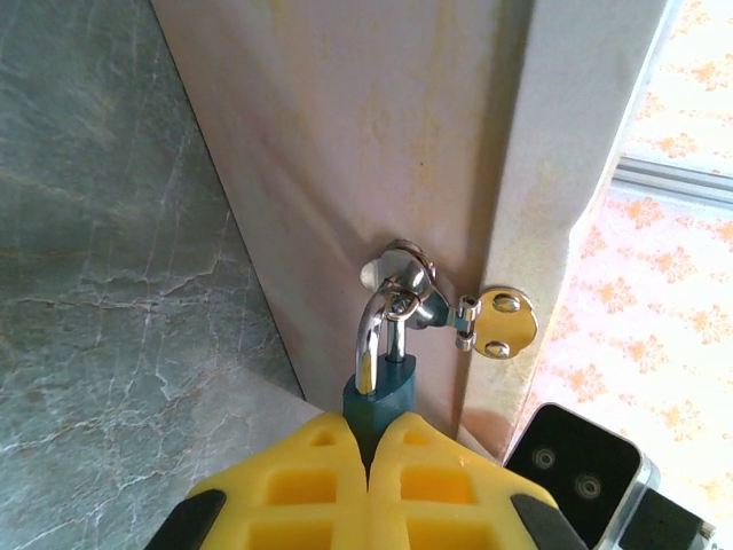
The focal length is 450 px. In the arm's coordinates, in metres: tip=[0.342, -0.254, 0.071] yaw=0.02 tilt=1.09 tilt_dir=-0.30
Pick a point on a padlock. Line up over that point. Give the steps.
Padlock: at (380, 390)
Spot straight below the gripper: (165, 341)
Offset right in the picture: about 0.003 m
Offset up in the picture: about 0.015 m (measured parallel to the ground, though from here the point appears below the landing spot)
Picture right, in the arm's axes = (cos(yaw), sin(yaw)) = (cos(0.02), sin(0.02)) = (1.000, 0.020)
Picture up, in the arm's axes = (-sin(yaw), cos(yaw)) = (-0.020, 1.000)
Move = offset right * picture right + offset up * picture up = 0.003 * (1.000, 0.020) + 0.015 * (-0.020, 1.000) = (0.003, 0.015) m
New position = tip + move = (0.342, -0.254) + (0.003, 0.015) = (0.345, -0.239) m
Length of the move = sqrt(0.003^2 + 0.015^2) = 0.015 m
Already lined up (within 0.02 m)? 0.015 < 0.02, so yes
